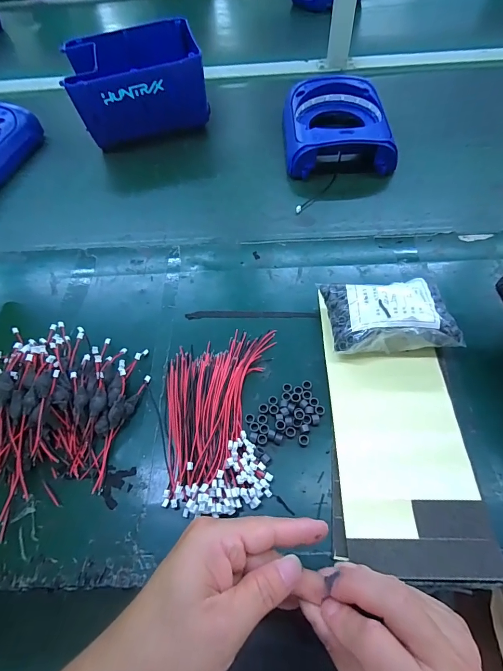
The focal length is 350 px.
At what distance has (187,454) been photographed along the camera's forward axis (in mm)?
336

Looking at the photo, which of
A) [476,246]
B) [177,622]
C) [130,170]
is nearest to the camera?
[177,622]

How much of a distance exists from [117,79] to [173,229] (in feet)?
0.769

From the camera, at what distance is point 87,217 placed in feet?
1.826

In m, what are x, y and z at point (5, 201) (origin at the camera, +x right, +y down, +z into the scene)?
(-0.409, -0.223, 0.587)

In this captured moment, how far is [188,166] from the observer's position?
0.593 metres

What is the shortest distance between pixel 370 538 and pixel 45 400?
318mm

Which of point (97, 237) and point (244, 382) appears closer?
point (244, 382)

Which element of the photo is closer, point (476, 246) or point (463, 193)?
point (476, 246)

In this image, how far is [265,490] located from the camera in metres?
0.321

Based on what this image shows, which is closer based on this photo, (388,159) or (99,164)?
(388,159)

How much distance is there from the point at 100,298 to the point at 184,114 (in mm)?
358

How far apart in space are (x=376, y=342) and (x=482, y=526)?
181mm

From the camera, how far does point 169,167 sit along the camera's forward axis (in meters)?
0.594

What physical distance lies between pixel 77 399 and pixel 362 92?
0.647 m

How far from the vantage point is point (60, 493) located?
0.329 metres

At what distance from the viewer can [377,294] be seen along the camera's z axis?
0.370 metres

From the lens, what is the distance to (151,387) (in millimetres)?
386

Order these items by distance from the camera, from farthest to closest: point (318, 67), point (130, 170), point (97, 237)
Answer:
1. point (318, 67)
2. point (130, 170)
3. point (97, 237)

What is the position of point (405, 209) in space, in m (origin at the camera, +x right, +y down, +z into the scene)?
(0.229, -0.187, 0.525)

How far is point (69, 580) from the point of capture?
0.968ft

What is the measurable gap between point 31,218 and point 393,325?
56.4cm

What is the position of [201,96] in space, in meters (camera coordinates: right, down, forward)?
(-0.084, -0.397, 0.585)
